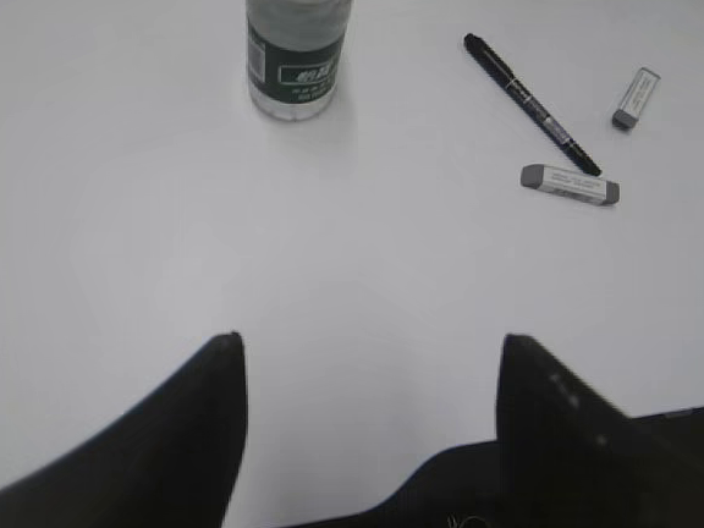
I need the approach-axis distance from the fingertips to the black pen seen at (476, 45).
a: 23.3cm b: 36.1cm c: 86.4cm d: 55.8cm
b: 36.1cm
Is the eraser seen at (551, 180) left or right of the robot hand?
a: right b: left
a: right
sideways move needed to align with the black pen?
a: 8.2cm to the left b: 8.2cm to the right
b: 8.2cm to the right
Distance from the jaw tips to the eraser seen at (551, 180) along the approach axis?
a: 29.0cm b: 60.8cm c: 13.8cm
a: 29.0cm
